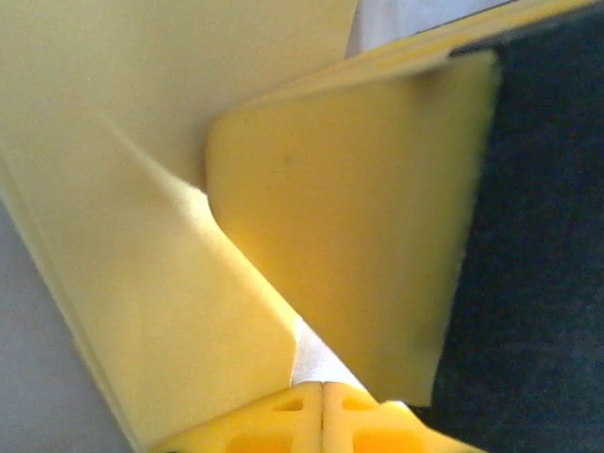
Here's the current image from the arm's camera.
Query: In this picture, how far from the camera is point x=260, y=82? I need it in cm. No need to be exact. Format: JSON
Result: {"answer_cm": 7}
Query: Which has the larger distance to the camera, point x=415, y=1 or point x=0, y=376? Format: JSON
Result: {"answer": "point x=415, y=1"}
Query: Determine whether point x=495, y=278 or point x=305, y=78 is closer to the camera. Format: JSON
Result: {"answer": "point x=495, y=278"}
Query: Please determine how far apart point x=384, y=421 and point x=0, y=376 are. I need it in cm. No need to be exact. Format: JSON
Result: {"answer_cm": 5}
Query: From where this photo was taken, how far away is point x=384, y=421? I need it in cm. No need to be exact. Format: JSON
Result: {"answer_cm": 7}
